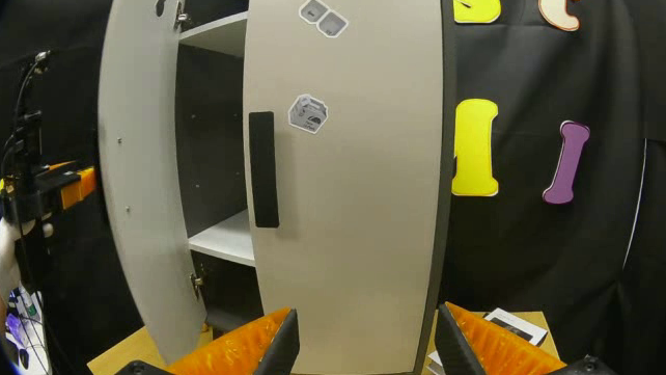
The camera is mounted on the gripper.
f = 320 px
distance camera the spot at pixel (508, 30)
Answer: Approx. 74.7 cm
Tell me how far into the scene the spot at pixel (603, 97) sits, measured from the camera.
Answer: Approx. 68.9 cm
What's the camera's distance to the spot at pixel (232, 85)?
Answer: Approx. 69.7 cm
